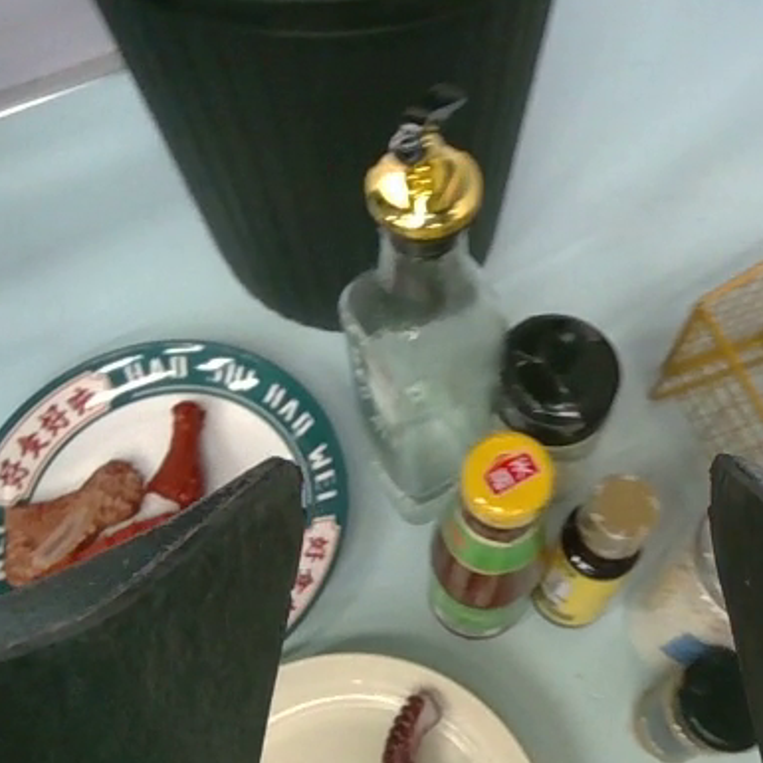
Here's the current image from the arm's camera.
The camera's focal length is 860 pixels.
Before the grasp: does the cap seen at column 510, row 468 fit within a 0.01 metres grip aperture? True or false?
False

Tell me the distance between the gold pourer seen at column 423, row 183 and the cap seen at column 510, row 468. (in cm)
10.4 centimetres

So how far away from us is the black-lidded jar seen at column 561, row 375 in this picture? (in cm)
It's about 40.2 centimetres away.

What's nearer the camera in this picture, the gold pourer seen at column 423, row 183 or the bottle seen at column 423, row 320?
I'd say the gold pourer.

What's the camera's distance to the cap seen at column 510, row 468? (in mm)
I'd estimate 299 millimetres.

